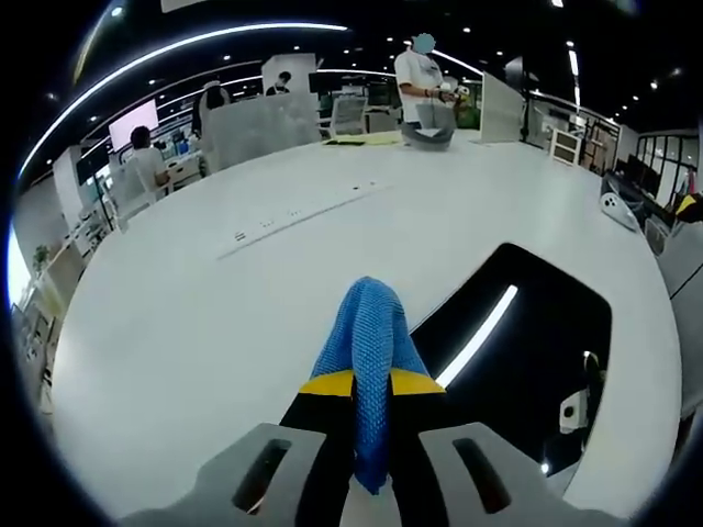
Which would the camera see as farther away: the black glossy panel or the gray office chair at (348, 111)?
The gray office chair
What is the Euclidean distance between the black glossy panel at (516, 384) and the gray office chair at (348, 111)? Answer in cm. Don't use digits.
Two hundred seventy-two centimetres
